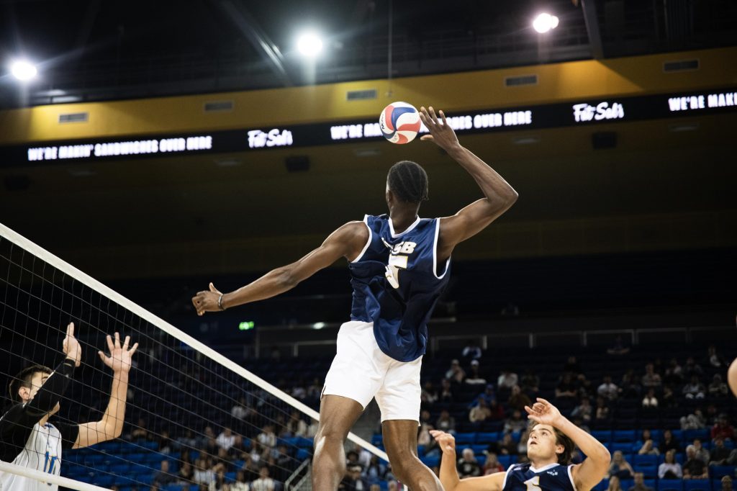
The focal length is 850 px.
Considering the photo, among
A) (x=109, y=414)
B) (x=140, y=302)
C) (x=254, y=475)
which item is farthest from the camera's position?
(x=140, y=302)

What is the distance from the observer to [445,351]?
74.8 ft

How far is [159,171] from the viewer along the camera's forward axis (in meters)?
21.3

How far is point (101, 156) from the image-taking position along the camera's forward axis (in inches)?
743

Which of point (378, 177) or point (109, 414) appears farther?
point (378, 177)

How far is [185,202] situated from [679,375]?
1372 centimetres

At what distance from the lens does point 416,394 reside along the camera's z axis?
4.96 meters

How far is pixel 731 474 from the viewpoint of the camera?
1383 centimetres

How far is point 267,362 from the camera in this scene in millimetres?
23125

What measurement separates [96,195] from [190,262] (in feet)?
15.2

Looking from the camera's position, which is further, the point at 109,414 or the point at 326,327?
the point at 326,327

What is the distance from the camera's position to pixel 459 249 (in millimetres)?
25828

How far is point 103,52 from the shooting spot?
20.9 m

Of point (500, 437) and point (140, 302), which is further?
point (140, 302)

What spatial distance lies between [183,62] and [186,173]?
281 centimetres

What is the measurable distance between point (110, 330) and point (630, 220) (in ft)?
49.4

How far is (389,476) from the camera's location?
14.5m

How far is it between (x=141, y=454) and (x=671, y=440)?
9.73m

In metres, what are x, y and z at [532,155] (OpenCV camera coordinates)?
(3.87, -2.11, 20.06)

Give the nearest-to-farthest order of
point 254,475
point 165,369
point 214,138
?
point 254,475, point 214,138, point 165,369

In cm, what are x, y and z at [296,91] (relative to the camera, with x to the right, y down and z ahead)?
(-158, -339, 1878)

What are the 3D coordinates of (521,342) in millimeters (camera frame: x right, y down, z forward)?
(4346, 2751, 24203)

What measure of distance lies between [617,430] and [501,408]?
8.05ft
